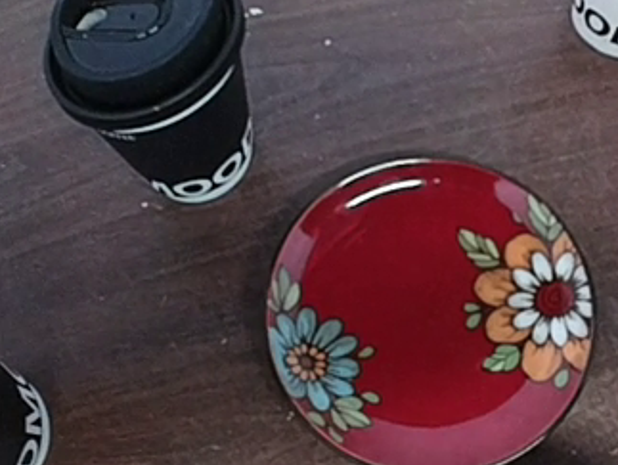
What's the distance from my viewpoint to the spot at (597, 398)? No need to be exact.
around 29 centimeters

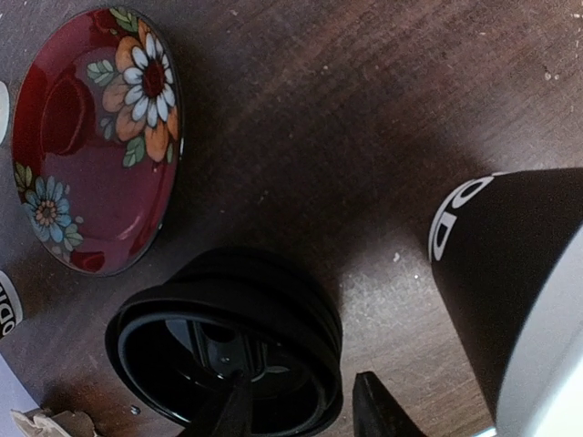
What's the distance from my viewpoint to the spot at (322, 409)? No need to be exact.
around 10 centimeters

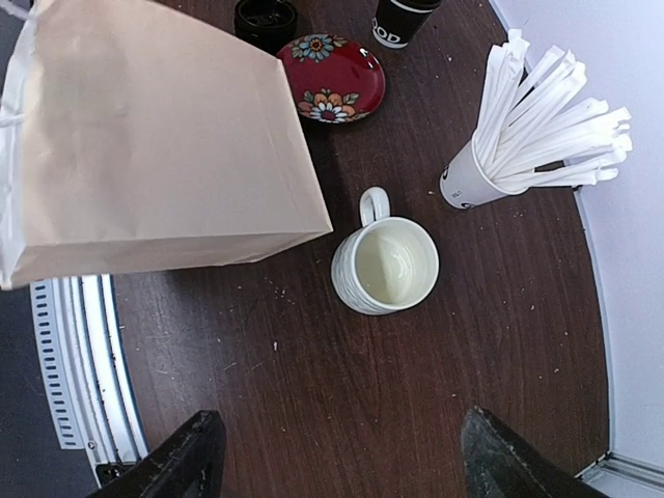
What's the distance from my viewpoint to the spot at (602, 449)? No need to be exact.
around 44 centimeters

